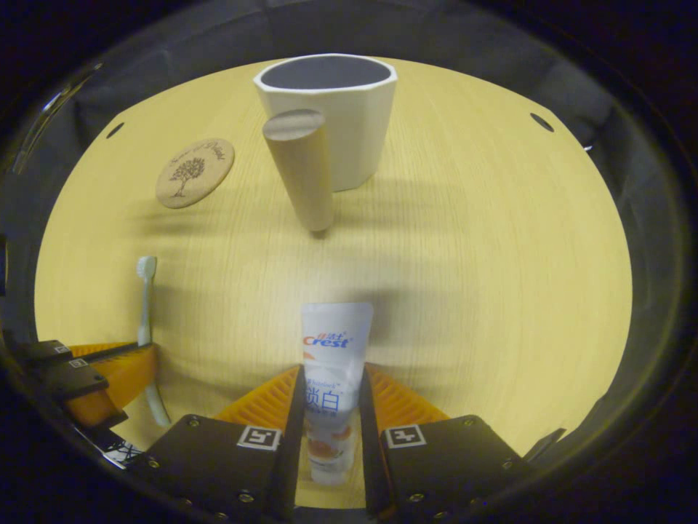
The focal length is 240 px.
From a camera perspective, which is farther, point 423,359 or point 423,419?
point 423,359

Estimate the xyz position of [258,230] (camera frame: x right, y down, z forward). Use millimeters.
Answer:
(-70, -28, 170)

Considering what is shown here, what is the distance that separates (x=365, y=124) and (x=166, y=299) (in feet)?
0.70

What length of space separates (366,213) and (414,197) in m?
0.04

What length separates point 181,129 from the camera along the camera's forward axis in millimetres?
201

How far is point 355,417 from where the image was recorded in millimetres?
112

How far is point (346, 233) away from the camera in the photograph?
16.8 centimetres

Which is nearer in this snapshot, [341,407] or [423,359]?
[341,407]

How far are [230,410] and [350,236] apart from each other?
146mm

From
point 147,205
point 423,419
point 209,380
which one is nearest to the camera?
point 423,419

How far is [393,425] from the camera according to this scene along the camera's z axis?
0.08 m

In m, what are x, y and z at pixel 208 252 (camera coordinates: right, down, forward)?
(-0.114, -0.009, 0.165)

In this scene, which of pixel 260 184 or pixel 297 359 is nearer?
pixel 297 359

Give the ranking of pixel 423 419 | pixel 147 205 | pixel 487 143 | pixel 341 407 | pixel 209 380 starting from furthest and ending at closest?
pixel 487 143 > pixel 147 205 > pixel 209 380 > pixel 341 407 > pixel 423 419

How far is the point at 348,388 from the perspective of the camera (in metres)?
0.11

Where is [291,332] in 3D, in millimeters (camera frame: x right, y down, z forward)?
(-39, 56, 153)

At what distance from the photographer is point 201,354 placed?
0.478 ft

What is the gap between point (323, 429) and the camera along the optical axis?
10.6 cm

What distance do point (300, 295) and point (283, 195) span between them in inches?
3.66

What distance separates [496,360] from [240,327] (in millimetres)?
203

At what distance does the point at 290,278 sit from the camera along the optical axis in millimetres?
162

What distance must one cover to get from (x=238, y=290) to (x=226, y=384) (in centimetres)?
8.8

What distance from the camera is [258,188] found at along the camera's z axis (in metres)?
0.18
